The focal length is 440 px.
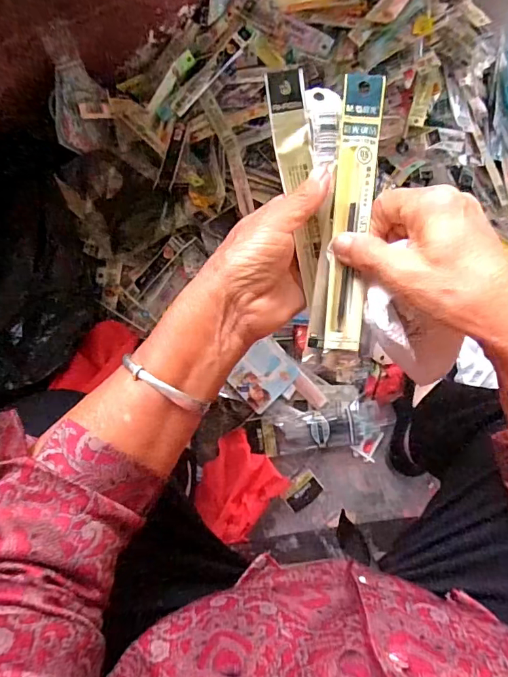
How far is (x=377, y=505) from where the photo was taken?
28.18 inches

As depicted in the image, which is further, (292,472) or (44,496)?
(292,472)

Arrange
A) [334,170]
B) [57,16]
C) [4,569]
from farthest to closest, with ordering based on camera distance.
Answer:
1. [57,16]
2. [334,170]
3. [4,569]

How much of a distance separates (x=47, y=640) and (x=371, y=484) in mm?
607

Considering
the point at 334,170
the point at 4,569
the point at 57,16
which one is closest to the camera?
the point at 4,569

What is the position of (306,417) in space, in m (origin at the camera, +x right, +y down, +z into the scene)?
(0.085, 0.128, 0.714)

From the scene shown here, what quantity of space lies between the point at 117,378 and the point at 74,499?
6.9cm

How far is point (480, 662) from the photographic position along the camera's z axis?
0.682 ft

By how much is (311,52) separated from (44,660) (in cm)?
82.4

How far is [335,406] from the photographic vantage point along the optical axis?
72.5cm

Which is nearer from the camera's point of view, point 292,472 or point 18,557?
point 18,557

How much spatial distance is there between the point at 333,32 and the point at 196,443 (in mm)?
706

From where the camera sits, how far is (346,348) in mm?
292

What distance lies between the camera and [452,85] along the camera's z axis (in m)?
0.72

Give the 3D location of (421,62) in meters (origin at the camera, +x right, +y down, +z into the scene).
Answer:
(0.262, -0.433, 0.688)

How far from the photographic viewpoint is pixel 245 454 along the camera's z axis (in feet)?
2.14

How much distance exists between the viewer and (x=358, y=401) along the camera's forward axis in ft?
2.39

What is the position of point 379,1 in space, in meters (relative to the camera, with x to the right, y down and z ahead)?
(0.202, -0.542, 0.705)

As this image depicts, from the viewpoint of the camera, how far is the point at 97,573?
0.24 meters

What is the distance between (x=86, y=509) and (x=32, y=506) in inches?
1.04

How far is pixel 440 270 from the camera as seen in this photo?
0.23 m

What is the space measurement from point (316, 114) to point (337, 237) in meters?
0.08

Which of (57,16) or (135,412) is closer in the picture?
(135,412)
